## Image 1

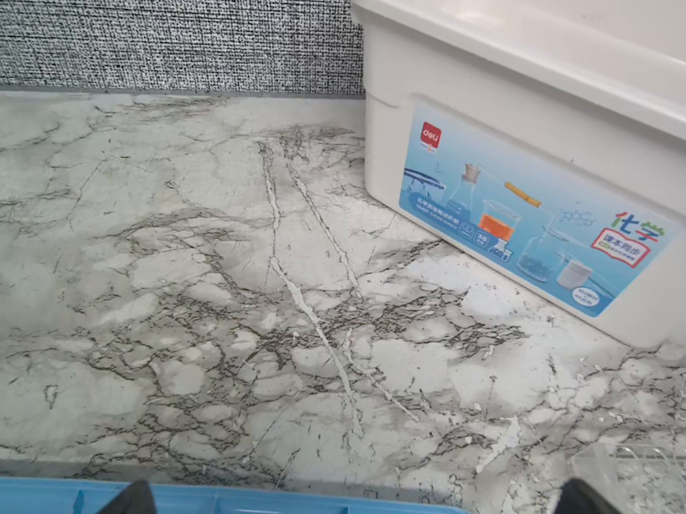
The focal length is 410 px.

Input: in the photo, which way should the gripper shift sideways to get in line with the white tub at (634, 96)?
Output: Right.
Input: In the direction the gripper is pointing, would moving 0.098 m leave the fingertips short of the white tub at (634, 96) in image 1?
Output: Yes.
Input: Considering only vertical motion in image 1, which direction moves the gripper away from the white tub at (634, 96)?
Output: Down.
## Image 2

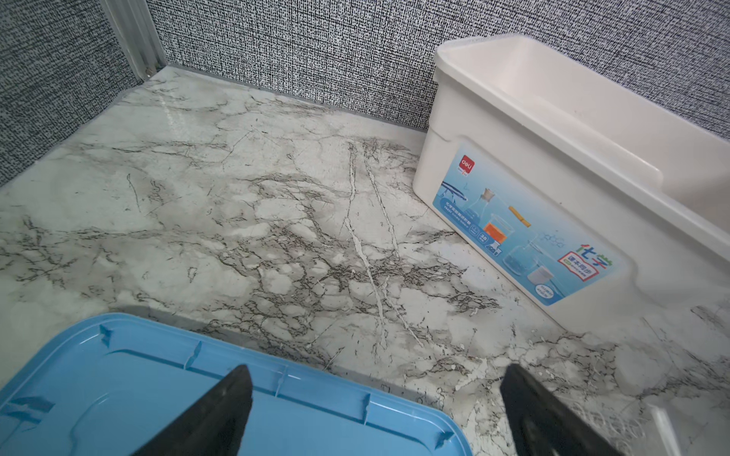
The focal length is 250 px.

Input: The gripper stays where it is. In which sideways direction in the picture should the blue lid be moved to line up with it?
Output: Right.
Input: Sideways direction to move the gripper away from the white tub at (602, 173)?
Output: Left.
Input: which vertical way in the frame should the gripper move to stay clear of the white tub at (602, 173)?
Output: Down.
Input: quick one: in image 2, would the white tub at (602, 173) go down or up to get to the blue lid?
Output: Down.
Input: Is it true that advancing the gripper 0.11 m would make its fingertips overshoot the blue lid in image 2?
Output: Yes.
